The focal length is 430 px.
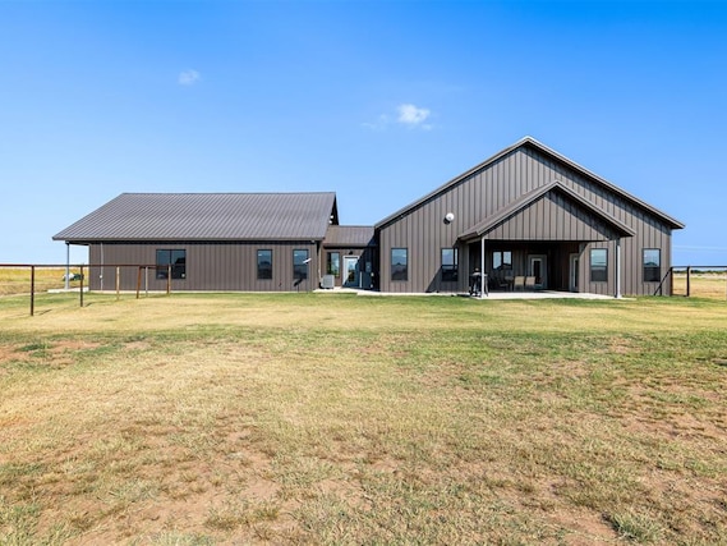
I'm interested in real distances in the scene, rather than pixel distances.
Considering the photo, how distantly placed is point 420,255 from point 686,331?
14240 mm

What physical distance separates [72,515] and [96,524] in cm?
23

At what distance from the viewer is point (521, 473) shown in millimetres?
3134

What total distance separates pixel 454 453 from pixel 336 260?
25.1m

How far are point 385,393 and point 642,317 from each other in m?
11.0

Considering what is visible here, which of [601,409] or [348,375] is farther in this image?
[348,375]

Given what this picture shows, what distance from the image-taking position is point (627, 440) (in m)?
3.71

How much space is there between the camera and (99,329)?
10.6 meters

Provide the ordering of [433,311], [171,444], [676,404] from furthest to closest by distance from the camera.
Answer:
[433,311]
[676,404]
[171,444]

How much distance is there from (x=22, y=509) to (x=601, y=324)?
38.6 feet

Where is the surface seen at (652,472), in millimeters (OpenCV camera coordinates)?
(2188, 1508, 3146)

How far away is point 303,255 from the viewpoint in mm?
25811

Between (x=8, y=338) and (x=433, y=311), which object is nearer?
(x=8, y=338)

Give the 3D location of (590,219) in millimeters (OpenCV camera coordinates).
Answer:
(10605, -2502, 19466)

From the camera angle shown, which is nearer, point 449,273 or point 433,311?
point 433,311

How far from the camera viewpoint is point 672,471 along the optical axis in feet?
10.4

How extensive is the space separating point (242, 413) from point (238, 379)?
1.40 meters

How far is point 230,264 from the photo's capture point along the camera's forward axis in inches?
1025

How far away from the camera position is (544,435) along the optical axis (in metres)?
3.83

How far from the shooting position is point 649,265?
22.4m

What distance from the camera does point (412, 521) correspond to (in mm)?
2582

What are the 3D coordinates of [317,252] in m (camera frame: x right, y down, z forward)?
(-2.79, -1.26, 26.39)

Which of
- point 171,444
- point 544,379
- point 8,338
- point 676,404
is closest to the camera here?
point 171,444
